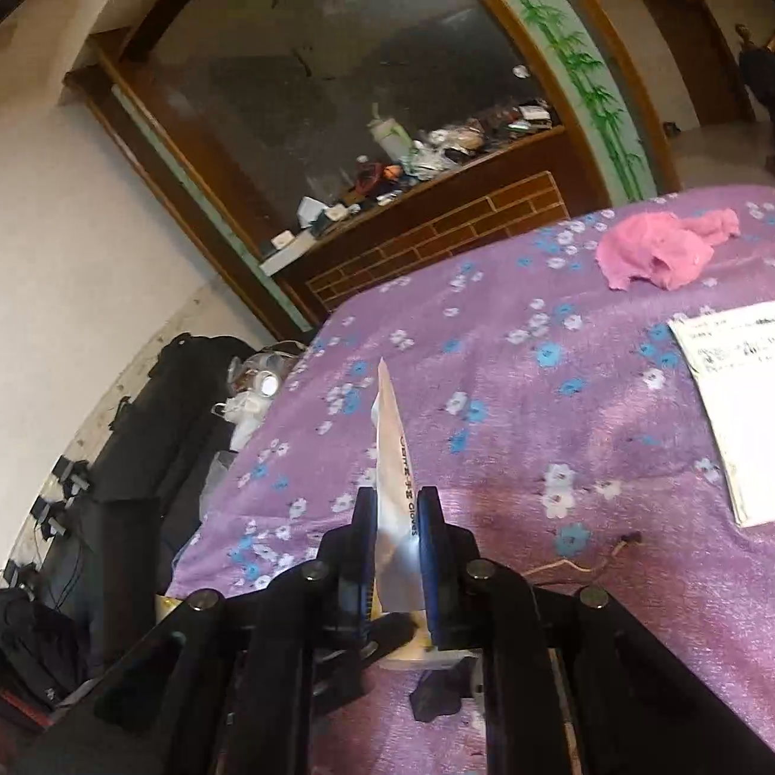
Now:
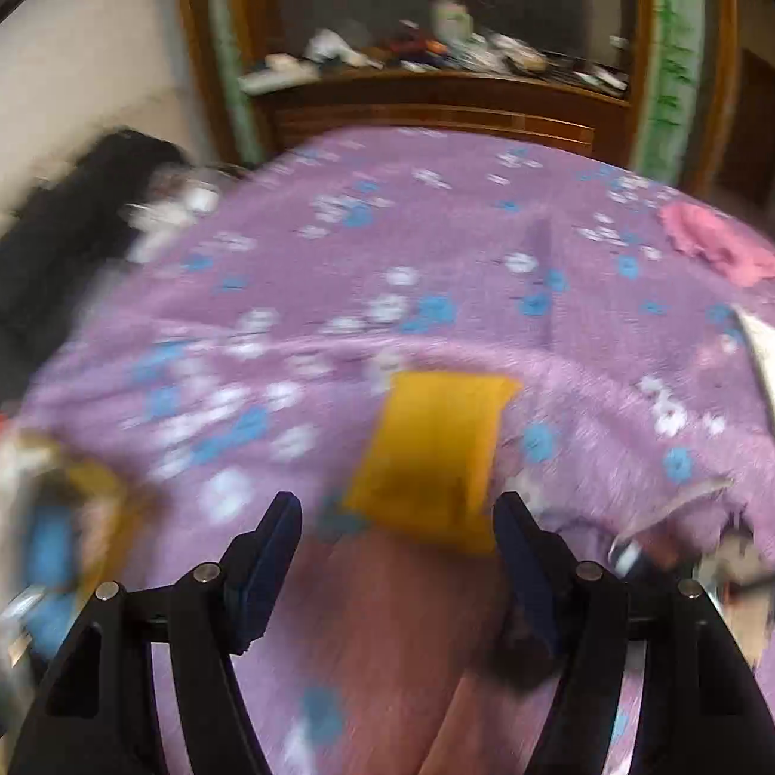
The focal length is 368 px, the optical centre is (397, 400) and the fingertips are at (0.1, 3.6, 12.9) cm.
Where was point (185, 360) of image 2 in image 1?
[258, 545]
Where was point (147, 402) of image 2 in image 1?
[243, 572]
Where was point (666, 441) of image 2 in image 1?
[556, 524]
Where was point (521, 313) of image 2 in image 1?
[450, 452]
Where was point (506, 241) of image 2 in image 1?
[449, 384]
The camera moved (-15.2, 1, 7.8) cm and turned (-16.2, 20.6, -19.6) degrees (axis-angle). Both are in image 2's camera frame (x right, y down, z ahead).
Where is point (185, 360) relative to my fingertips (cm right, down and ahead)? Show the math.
Same point in image 1: (258, 545)
Lens distortion: too large to triangulate
Estimated depth ≈ 20.8 cm
Right of the camera ≈ -13.7 cm
Down from the camera ≈ -2.6 cm
From the fingertips = (right, down, depth) - fingertips = (-13.7, -2.6, 20.8) - (0.1, 3.6, 12.9) = (-13.8, -6.2, 7.9) cm
Between the fingers? no
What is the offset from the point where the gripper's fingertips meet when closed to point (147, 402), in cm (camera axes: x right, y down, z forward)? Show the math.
Same point in image 1: (243, 572)
Lens distortion: too large to triangulate
Estimated depth ≈ 20.6 cm
Right of the camera ≈ -16.9 cm
Down from the camera ≈ 0.1 cm
From the fingertips = (right, down, depth) - fingertips = (-16.9, 0.1, 20.6) - (0.1, 3.6, 12.9) = (-17.0, -3.5, 7.7) cm
Between the fingers? no
